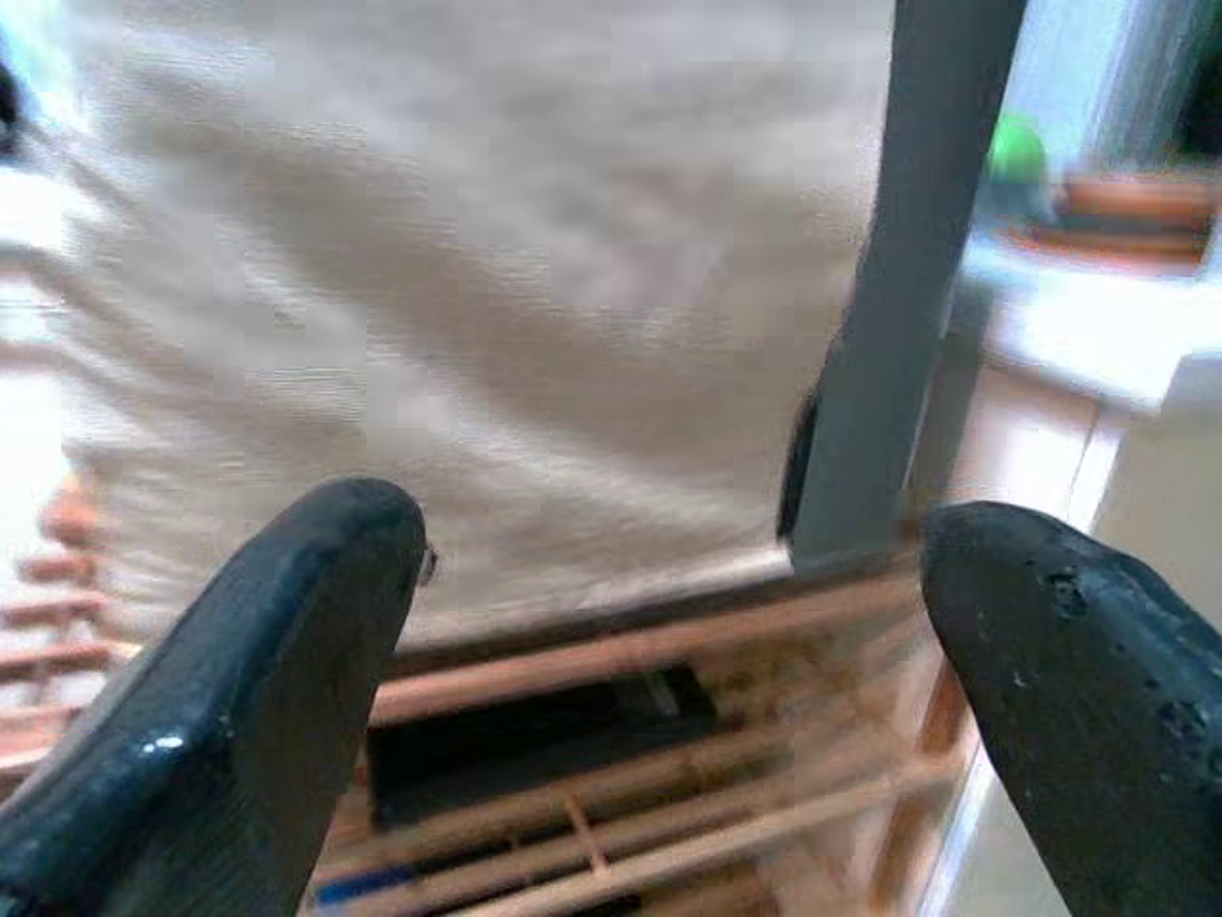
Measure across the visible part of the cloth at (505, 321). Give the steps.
Actual size: about 32.3 cm
Opposite edges: (58, 321), (839, 321)
Apparent size = 839 - 58 = 781 px
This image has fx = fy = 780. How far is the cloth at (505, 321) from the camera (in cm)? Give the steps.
Distance = focal length * actual size / apparent size = 780 * 32.3 / 781 = 32.3 cm
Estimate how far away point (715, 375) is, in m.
0.367
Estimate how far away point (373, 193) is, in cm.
28.1
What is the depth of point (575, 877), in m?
0.486
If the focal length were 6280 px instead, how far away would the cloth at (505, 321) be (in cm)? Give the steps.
Distance = focal length * actual size / apparent size = 6280 * 32.3 / 781 = 259.7 cm
